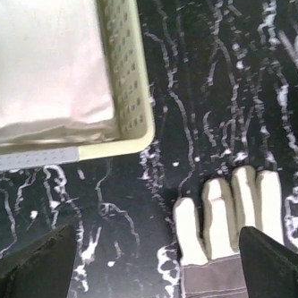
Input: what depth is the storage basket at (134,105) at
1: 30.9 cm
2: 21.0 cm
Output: 1
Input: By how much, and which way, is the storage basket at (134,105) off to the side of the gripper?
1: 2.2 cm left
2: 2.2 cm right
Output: 1
